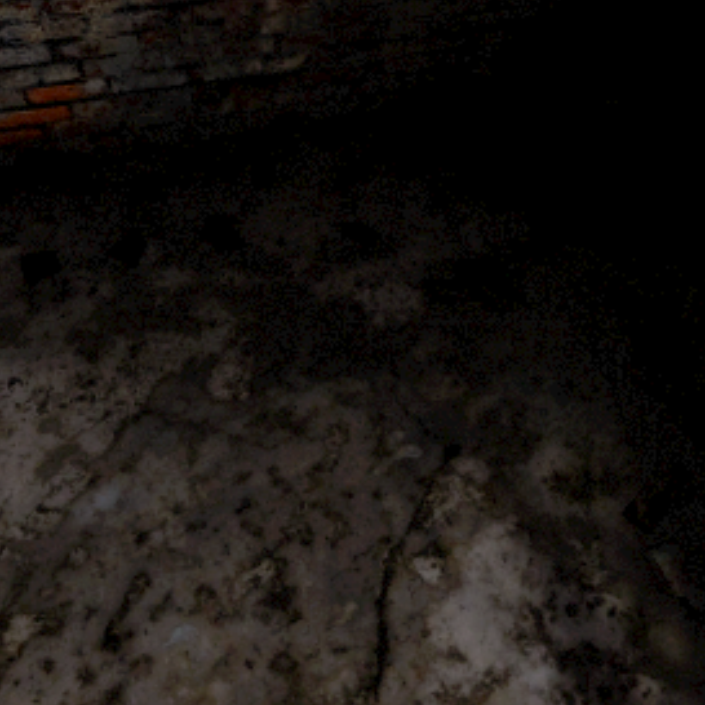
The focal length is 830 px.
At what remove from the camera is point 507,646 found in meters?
2.71

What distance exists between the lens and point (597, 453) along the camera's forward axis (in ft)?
10.2

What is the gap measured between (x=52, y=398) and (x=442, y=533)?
4.91 feet

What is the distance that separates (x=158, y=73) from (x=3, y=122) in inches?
25.2

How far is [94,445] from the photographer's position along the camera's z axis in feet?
10.2

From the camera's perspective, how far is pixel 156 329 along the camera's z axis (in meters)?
3.37

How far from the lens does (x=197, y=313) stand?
11.2 feet

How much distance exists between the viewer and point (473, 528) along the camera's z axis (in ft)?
9.63

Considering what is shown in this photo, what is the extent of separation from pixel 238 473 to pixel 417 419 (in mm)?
683

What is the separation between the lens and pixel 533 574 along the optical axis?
9.34 feet

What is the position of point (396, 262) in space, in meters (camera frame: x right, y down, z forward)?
(0.21, -0.39, 3.58)

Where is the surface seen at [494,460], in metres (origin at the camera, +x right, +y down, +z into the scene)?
(0.56, 0.41, 3.08)

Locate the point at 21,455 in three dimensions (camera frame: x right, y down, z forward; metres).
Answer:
(-1.11, 0.36, 3.07)

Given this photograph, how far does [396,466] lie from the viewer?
3065 millimetres

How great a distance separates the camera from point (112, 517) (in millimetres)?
2952

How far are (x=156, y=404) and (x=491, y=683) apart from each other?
1557mm
